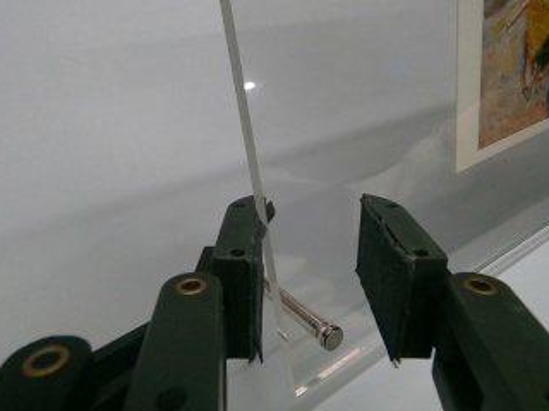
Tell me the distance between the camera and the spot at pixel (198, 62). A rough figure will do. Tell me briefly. Maybe 251 millimeters.
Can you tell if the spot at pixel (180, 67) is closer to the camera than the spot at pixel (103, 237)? no
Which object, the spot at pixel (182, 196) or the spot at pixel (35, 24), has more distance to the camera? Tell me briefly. That's the spot at pixel (35, 24).
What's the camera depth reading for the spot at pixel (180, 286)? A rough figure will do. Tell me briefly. It's roughly 71 millimeters from the lens.
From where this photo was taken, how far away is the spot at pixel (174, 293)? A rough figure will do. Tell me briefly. I'd estimate 69 millimeters.
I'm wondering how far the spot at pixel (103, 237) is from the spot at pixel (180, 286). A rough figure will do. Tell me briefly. Approximately 105 millimeters.
